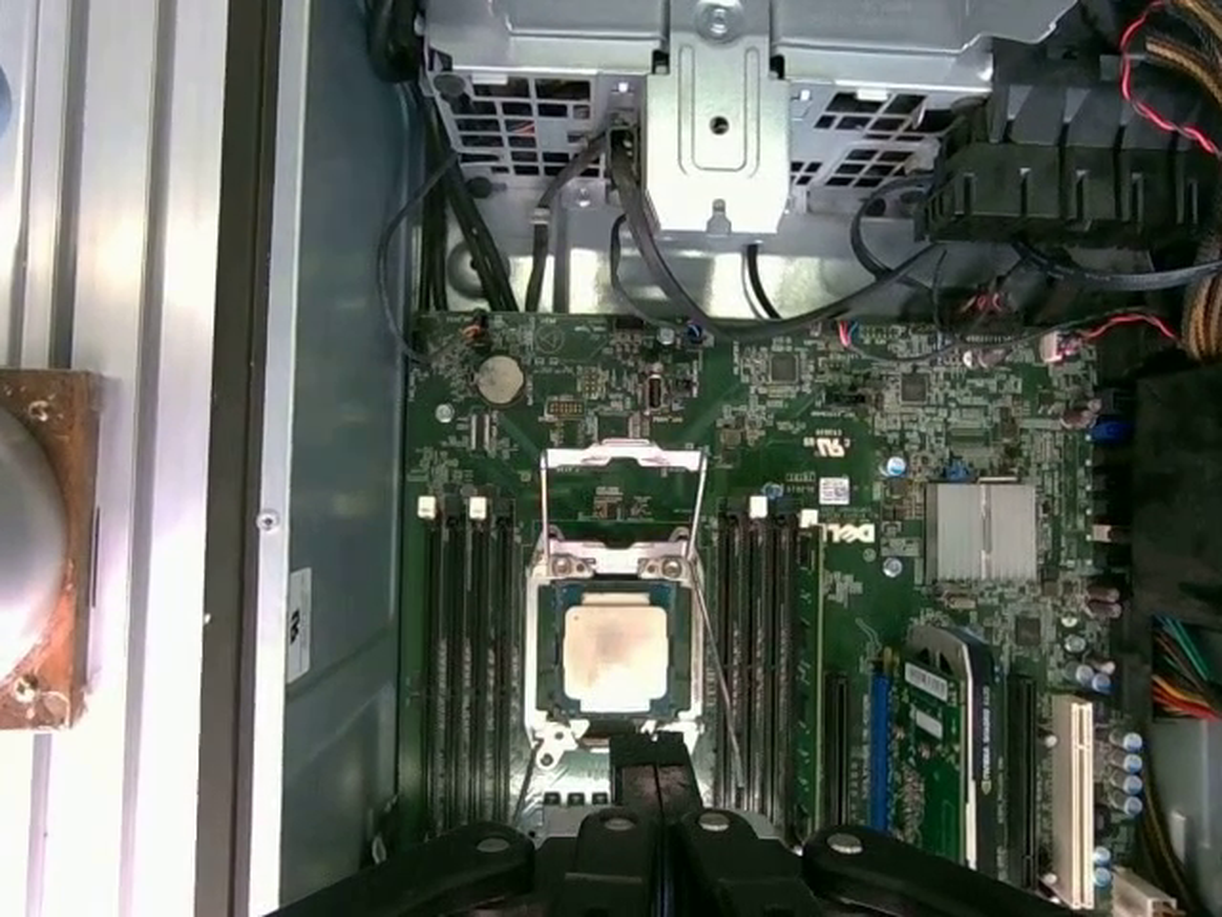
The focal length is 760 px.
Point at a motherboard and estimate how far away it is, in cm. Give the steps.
Pixel: (804, 554)
Opposite edges: (403, 597), (1107, 621)
Size in the image = sqrt((1107 - 403)**2 + (621 - 597)**2) = 704 px
Real size ~ 30.7 cm
Depth = focal length * real size / size in the image = 760 * 30.7 / 704 = 33.1 cm
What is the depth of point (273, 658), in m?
0.172
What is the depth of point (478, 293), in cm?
34.3
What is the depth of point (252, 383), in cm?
17.3
